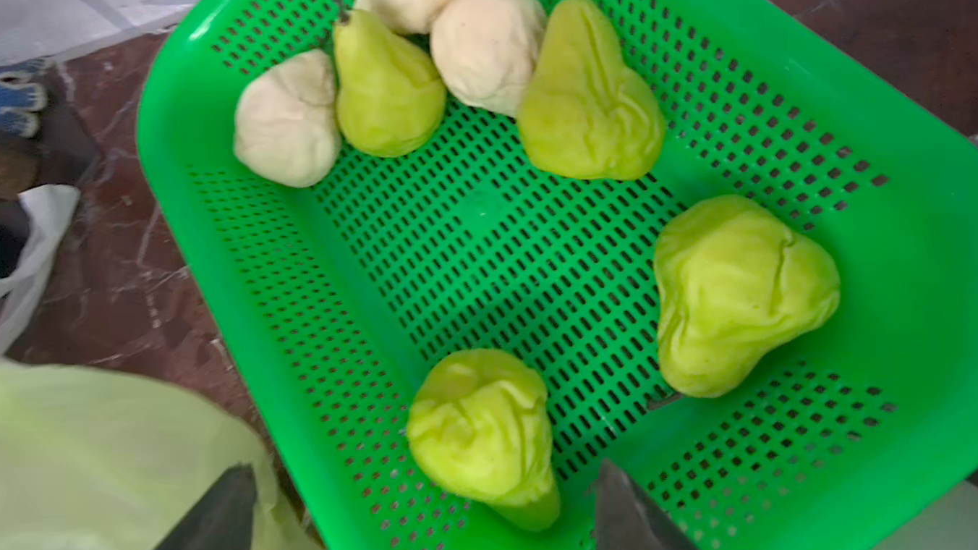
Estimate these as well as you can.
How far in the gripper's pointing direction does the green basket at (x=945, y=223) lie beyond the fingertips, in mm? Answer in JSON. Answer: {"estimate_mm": 83}
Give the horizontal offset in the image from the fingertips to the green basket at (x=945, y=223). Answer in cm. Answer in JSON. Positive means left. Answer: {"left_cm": -17.5}
